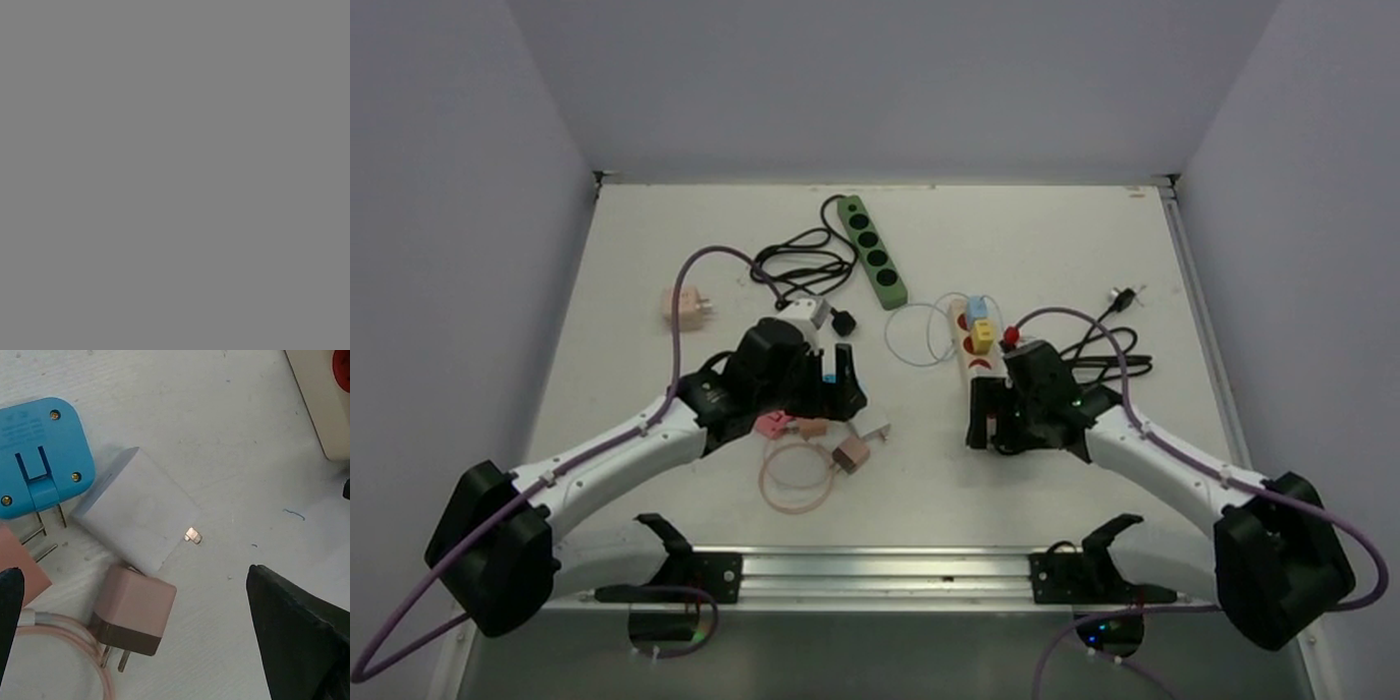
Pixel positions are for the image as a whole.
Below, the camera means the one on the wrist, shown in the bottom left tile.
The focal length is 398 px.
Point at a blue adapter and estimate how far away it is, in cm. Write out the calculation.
Location: (26, 455)
Edge pixels: (12, 406), (43, 509)
Size in pixels = sqrt((43 - 12)^2 + (509 - 406)^2) = 108 px
Actual size: about 5.7 cm
Depth = focal length * actual size / size in pixels = 398 * 5.7 / 108 = 21.0 cm
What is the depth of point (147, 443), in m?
0.256
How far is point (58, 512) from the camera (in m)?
0.234
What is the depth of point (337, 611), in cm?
9.9
